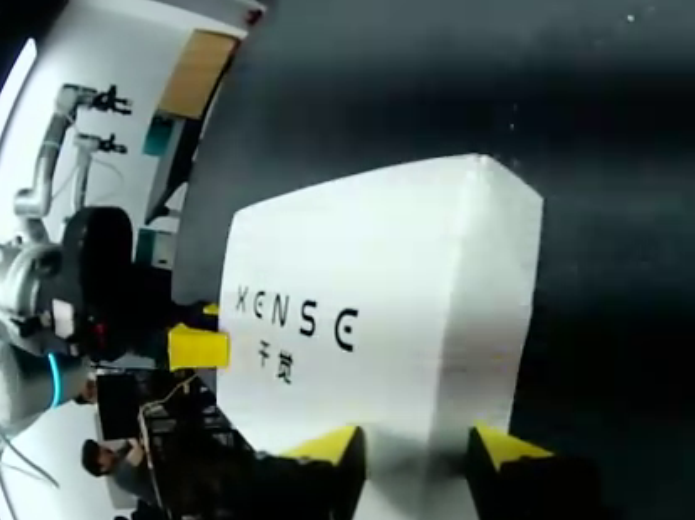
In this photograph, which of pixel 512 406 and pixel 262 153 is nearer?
pixel 512 406

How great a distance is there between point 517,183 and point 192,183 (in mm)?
701

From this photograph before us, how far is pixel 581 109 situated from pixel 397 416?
134 millimetres

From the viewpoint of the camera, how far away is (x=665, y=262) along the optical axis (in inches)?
3.02

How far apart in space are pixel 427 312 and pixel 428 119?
0.385ft

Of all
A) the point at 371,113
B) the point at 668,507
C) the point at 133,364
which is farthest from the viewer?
the point at 133,364

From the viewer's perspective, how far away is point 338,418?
4.84 inches

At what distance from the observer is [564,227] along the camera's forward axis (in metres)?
0.108

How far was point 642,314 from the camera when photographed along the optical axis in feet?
0.265

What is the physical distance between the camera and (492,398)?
4.07 inches

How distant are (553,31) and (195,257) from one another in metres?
0.530

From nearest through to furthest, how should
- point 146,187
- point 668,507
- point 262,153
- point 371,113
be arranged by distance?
point 668,507
point 371,113
point 262,153
point 146,187

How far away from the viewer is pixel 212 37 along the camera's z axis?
1.080 meters

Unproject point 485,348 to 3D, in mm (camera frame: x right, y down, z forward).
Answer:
(43, 27, 101)

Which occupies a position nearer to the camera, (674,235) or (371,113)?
(674,235)

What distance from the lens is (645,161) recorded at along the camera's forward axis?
0.085m

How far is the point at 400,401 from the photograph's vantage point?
101mm

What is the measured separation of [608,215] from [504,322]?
0.053 m

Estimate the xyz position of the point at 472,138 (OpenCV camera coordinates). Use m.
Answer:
(0.055, -0.057, 0.148)

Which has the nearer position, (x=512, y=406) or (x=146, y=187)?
(x=512, y=406)

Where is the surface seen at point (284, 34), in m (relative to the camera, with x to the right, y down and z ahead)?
(-0.106, -0.328, 0.433)

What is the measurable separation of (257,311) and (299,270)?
4.9 centimetres

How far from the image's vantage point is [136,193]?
2561 millimetres
